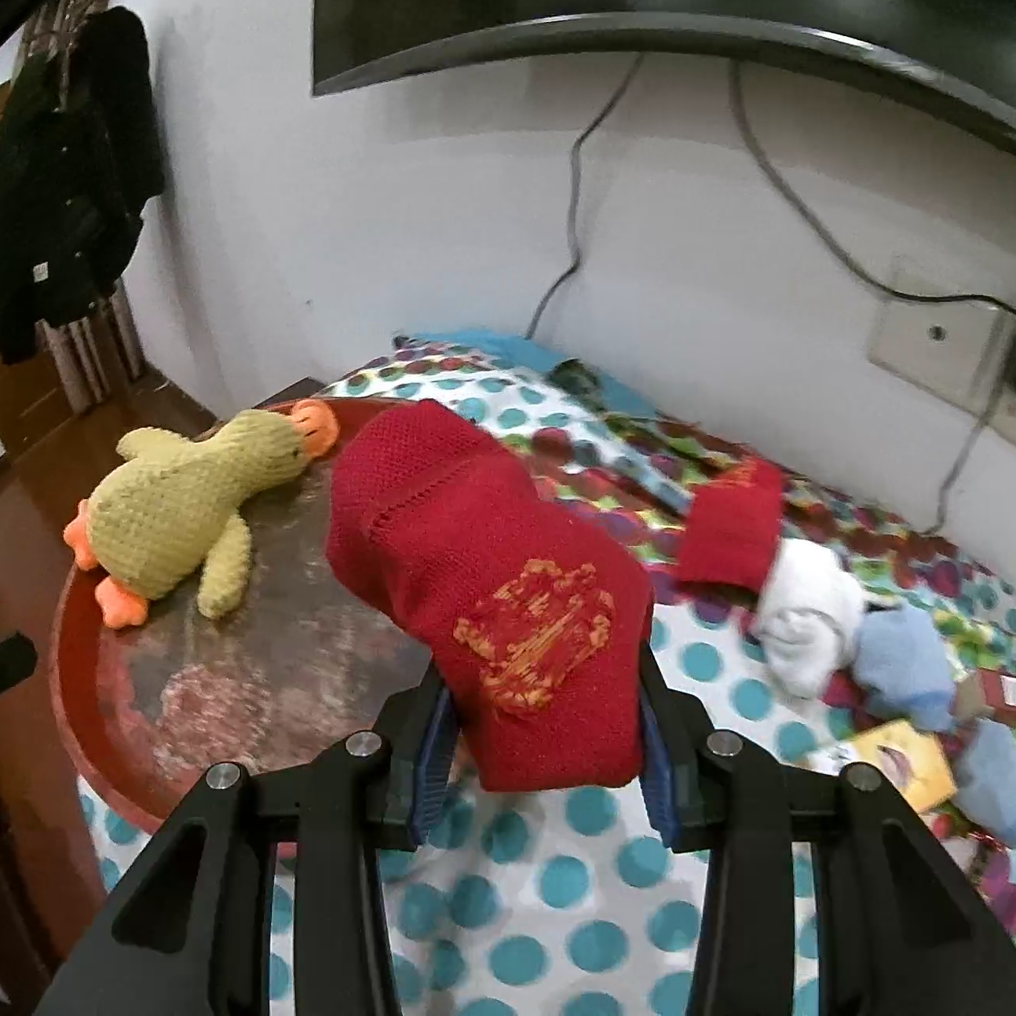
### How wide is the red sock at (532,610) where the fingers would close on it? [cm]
Maybe 4.5cm.

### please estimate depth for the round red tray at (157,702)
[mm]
I'd say 194mm.

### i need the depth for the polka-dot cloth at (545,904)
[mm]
About 152mm from the camera.

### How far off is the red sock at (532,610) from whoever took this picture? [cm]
About 9.6cm.

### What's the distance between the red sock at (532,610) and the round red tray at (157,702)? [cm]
About 24.8cm apart.

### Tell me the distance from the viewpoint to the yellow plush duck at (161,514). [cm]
22.1cm from the camera.

